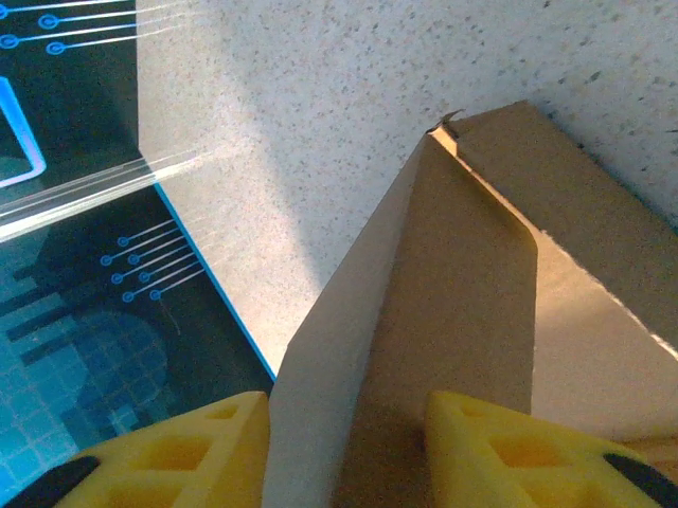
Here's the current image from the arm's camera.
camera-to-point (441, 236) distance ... 126 mm
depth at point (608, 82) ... 148 mm
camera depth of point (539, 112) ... 161 mm
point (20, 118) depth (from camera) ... 500 mm
